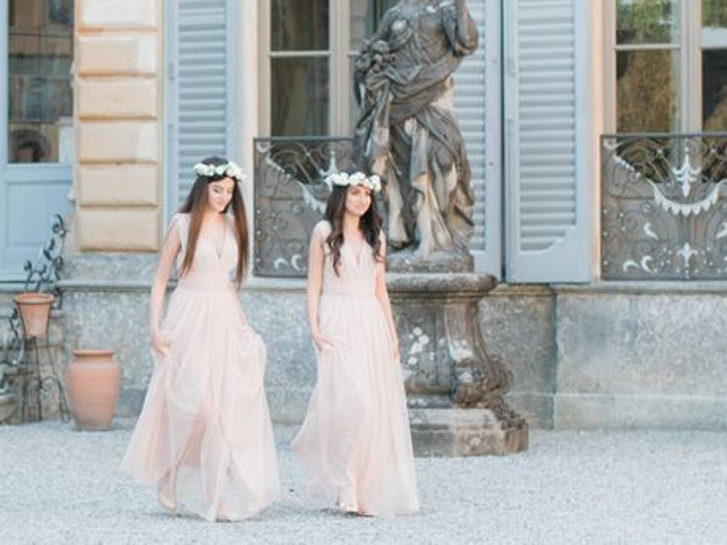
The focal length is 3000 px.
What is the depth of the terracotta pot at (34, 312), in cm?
1607.8
